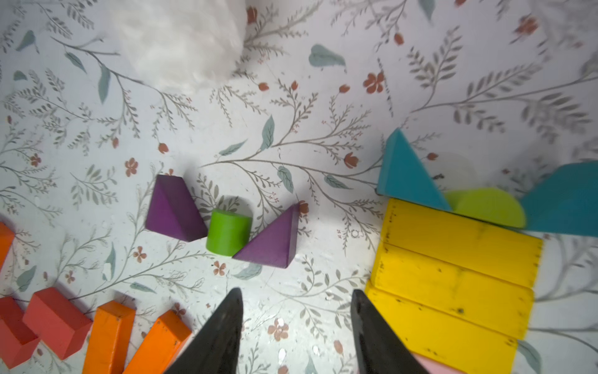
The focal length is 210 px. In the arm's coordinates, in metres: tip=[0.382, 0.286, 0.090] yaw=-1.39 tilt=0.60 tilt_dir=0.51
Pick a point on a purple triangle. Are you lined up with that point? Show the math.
Purple triangle: pixel (271, 248)
Spot straight below the gripper: (317, 261)
Offset right in the image ~ -0.029 m
Offset up in the image ~ 0.013 m
Image right, in the arm's axes = (cos(yaw), sin(yaw)) = (cos(-1.39), sin(-1.39)) = (0.180, -0.984)
Image up, in the arm's axes = (-sin(yaw), cos(yaw)) = (0.984, 0.180)
Move = offset right * image right + offset up * image up = -0.029 * (0.180, -0.984) + 0.013 * (0.984, 0.180) = (0.008, 0.031) m
Goal = tip + move = (0.382, 0.286) + (0.008, 0.031) = (0.390, 0.317) m
Length of the move = sqrt(0.008**2 + 0.031**2) = 0.032 m
Lined up (within 0.02 m)? 0.032 >= 0.02, so no
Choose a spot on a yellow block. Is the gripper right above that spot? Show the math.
Yellow block: pixel (457, 343)
Spot straight below the gripper: (317, 261)
Offset right in the image ~ 0.091 m
Offset up in the image ~ -0.039 m
Image right, in the arm's axes = (cos(yaw), sin(yaw)) = (cos(-1.39), sin(-1.39)) = (0.180, -0.984)
Image up, in the arm's axes = (-sin(yaw), cos(yaw)) = (0.984, 0.180)
Move = offset right * image right + offset up * image up = 0.091 * (0.180, -0.984) + (-0.039) * (0.984, 0.180) = (-0.022, -0.097) m
Goal = tip + move = (0.382, 0.286) + (-0.022, -0.097) = (0.360, 0.189) m
Length of the move = sqrt((-0.022)**2 + (-0.097)**2) = 0.099 m
Lined up (within 0.02 m)? 0.099 >= 0.02, so no
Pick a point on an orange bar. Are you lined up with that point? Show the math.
Orange bar: pixel (113, 321)
Spot straight below the gripper: (317, 261)
Offset right in the image ~ -0.179 m
Offset up in the image ~ -0.056 m
Image right, in the arm's axes = (cos(yaw), sin(yaw)) = (cos(-1.39), sin(-1.39)) = (0.180, -0.984)
Image up, in the arm's axes = (-sin(yaw), cos(yaw)) = (0.984, 0.180)
Move = offset right * image right + offset up * image up = -0.179 * (0.180, -0.984) + (-0.056) * (0.984, 0.180) = (-0.087, 0.166) m
Goal = tip + move = (0.382, 0.286) + (-0.087, 0.166) = (0.295, 0.452) m
Length of the move = sqrt((-0.087)**2 + 0.166**2) = 0.187 m
Lined up (within 0.02 m)? 0.187 >= 0.02, so no
